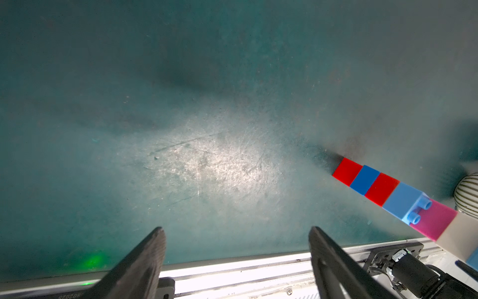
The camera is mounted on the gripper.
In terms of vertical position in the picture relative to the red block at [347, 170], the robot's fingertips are further down.
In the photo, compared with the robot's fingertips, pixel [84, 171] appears higher.
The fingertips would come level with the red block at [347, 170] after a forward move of 5 in.
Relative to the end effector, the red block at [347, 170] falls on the right.
